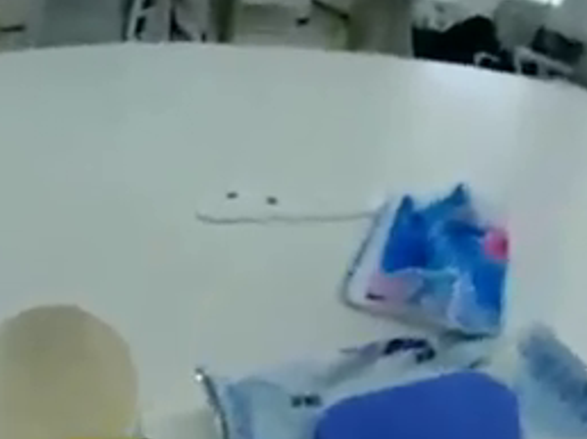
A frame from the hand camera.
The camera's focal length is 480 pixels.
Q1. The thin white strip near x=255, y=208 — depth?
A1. It's roughly 38.9 centimeters from the lens.

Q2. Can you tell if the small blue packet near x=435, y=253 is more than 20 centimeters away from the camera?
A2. Yes

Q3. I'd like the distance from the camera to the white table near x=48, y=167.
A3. Close to 41.1 centimeters.

